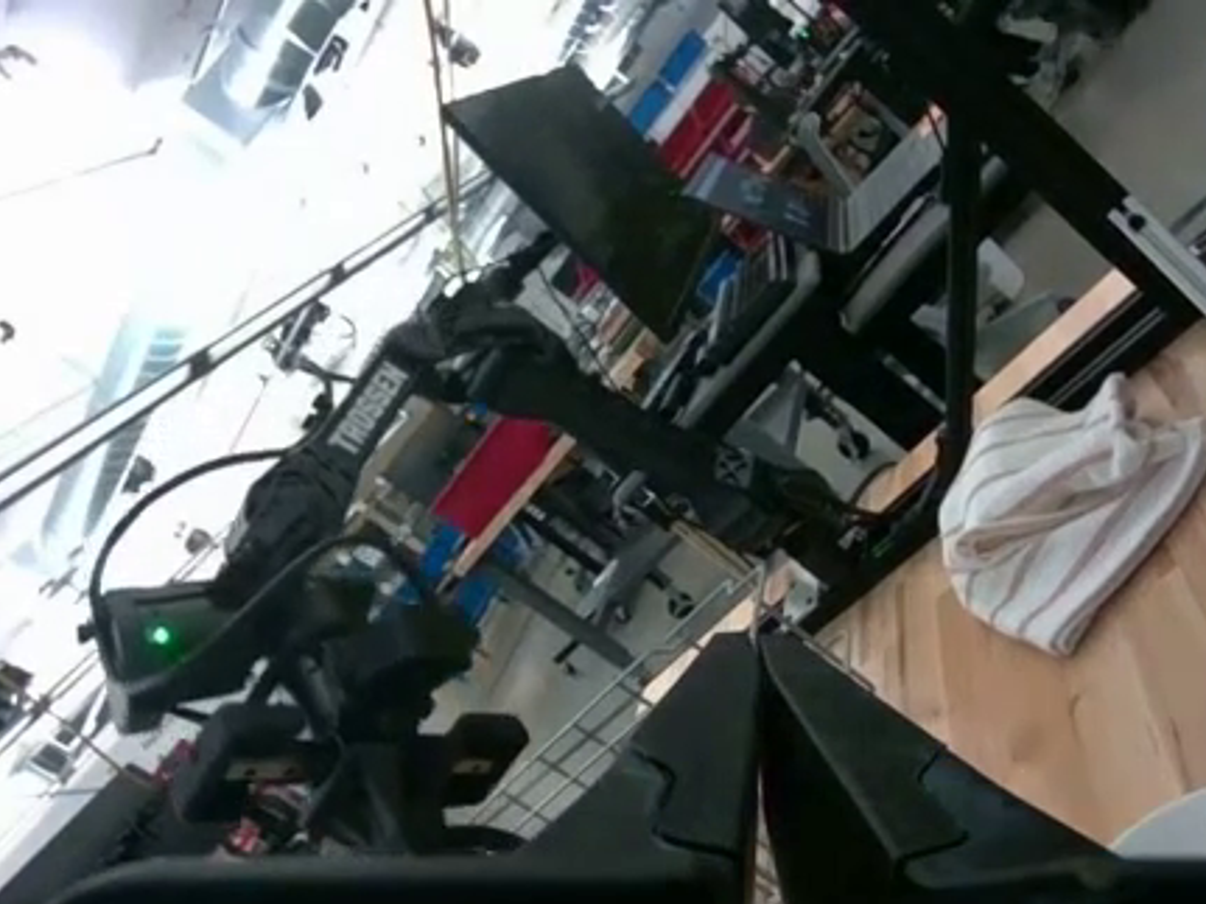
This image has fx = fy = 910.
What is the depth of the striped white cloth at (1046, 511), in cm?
60.4
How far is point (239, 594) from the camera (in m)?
0.499
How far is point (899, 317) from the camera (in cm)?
122.4
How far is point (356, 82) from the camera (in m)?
4.316
